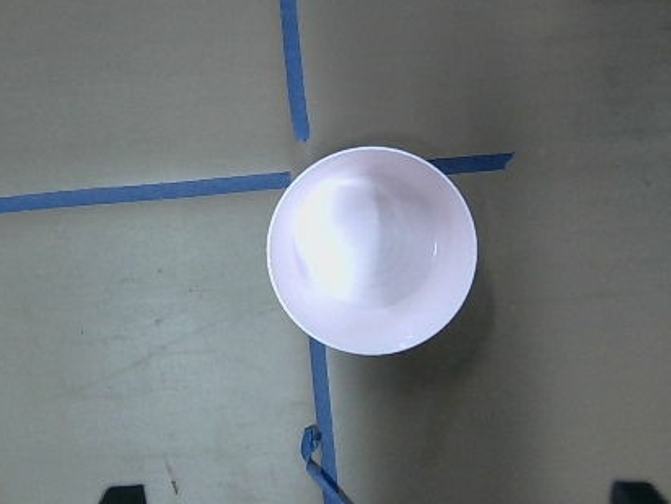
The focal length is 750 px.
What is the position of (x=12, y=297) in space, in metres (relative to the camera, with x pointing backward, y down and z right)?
(-0.482, 0.029, -0.207)

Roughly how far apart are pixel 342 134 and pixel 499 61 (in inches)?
4.11

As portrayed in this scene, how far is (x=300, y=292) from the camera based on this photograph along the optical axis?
0.458 meters

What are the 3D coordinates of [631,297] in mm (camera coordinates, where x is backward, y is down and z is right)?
(-475, 28, 185)

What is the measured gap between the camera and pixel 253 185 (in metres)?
0.467

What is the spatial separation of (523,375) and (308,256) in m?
0.156

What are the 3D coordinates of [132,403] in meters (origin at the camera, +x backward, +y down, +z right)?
(-0.492, 0.098, -0.131)

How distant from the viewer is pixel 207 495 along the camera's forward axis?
1.646ft

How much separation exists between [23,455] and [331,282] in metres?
0.234

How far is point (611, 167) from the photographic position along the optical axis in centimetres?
46.2

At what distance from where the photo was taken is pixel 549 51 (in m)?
0.451

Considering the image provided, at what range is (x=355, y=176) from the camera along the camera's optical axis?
0.454 meters

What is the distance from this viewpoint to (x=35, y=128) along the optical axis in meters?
0.463

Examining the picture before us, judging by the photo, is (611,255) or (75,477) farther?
(75,477)

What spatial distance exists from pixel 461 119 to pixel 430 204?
5.8cm

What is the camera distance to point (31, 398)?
0.493 meters

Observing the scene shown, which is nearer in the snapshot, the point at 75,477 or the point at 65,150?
the point at 65,150

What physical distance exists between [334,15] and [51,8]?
0.173 metres

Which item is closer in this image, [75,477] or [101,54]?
[101,54]

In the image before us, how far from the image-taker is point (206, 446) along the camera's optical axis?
1.628 feet

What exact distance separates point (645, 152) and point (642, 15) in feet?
0.269
